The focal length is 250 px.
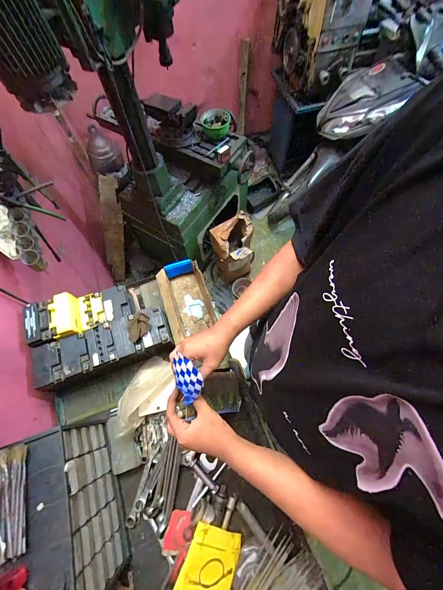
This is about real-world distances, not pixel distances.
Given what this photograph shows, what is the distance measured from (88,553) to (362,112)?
1.70 meters

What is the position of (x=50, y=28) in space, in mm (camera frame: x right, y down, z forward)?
(-373, -581, 535)

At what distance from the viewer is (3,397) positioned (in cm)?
56.4

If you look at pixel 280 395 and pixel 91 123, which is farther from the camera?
pixel 91 123

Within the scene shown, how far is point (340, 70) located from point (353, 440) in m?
1.65

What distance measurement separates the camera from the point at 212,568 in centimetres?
50.5

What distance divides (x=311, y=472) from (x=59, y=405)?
0.66 metres

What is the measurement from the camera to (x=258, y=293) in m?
0.47

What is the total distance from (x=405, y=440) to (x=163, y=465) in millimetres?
564

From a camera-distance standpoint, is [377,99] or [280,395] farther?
[377,99]

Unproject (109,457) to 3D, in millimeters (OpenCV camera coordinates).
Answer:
(-273, 396, 600)

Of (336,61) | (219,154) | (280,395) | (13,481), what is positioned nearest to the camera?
(280,395)

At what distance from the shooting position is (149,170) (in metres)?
1.03

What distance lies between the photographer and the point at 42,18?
1.702ft

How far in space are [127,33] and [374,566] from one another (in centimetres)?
128.8

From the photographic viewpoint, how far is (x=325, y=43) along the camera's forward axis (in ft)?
3.65

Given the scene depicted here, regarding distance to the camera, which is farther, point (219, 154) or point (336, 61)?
point (336, 61)

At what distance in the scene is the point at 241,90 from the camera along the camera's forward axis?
1708mm

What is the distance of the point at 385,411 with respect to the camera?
22.1 centimetres

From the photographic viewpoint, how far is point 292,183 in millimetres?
1563

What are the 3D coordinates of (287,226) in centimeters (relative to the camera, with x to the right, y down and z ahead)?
(45.5, -47.2, 169.4)

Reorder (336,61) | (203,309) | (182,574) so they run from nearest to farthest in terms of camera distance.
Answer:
(182,574), (203,309), (336,61)

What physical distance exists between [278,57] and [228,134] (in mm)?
583
